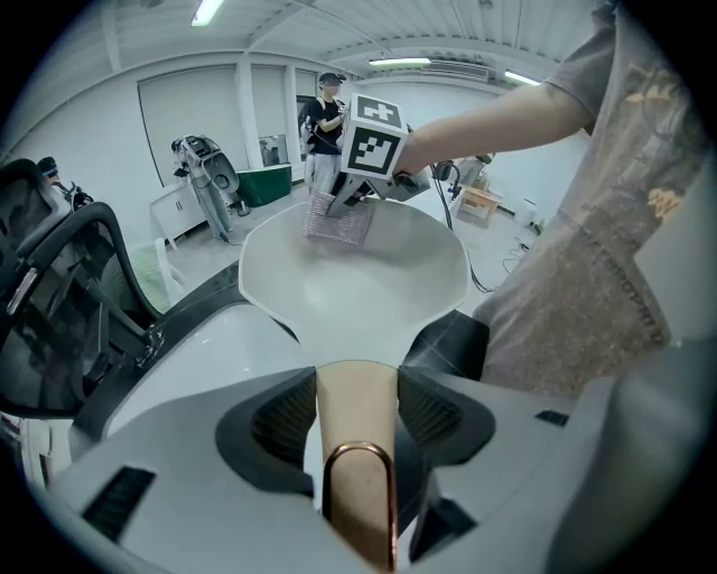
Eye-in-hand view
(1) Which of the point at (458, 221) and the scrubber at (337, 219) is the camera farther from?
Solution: The point at (458, 221)
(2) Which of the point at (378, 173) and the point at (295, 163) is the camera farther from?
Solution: The point at (295, 163)
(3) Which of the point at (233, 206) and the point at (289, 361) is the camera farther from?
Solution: The point at (233, 206)
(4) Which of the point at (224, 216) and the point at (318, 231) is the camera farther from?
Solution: The point at (224, 216)
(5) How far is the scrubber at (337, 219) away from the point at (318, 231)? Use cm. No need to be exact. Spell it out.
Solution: Four centimetres
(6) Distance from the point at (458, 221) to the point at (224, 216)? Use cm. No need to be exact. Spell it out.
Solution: Three hundred twenty-seven centimetres
